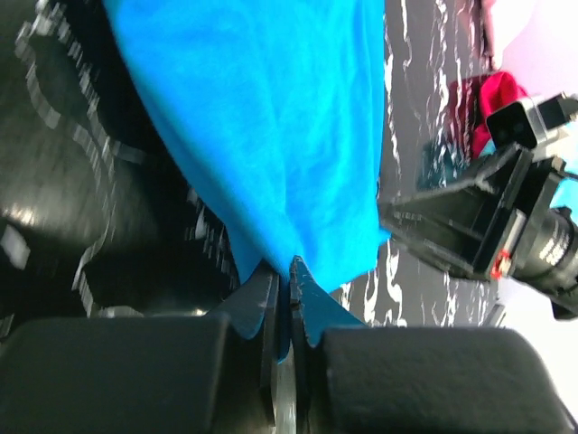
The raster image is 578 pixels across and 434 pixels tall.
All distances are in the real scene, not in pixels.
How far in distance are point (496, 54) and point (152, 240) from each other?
541 millimetres

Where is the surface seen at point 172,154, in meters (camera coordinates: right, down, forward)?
(-0.045, -0.025, 0.132)

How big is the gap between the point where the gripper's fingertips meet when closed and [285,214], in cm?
2.9

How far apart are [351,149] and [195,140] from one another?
0.112 meters

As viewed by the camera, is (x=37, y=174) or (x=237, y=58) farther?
(x=237, y=58)

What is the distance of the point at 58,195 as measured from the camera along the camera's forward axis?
115mm

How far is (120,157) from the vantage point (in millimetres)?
129

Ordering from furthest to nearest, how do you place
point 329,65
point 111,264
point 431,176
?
point 431,176 > point 329,65 > point 111,264

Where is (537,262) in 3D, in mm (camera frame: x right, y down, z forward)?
(175, 30, 247)

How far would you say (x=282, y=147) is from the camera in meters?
0.174

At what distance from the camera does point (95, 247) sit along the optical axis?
12.4 centimetres

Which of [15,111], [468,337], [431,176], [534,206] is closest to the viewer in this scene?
[468,337]

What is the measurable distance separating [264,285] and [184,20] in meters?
0.105

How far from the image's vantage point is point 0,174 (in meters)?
0.104

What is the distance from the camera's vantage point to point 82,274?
122mm

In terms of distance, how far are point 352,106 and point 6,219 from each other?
0.185 metres

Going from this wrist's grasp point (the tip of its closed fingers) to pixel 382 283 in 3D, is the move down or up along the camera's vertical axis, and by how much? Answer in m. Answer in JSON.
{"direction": "down", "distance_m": 0.032}

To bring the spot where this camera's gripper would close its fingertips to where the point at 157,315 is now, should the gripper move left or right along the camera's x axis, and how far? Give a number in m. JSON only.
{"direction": "left", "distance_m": 0.052}

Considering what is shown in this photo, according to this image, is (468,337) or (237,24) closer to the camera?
(468,337)

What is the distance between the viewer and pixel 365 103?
227mm

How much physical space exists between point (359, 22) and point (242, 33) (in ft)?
0.361

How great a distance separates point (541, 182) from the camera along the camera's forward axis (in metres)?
0.238

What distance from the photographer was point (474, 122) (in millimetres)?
457

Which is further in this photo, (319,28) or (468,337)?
(319,28)

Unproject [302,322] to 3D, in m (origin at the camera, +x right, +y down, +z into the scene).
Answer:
(0.003, 0.022, 0.077)

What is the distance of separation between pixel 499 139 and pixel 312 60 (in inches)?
8.02

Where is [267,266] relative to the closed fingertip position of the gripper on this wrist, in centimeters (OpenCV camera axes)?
(-0.7, -0.2, -1.6)
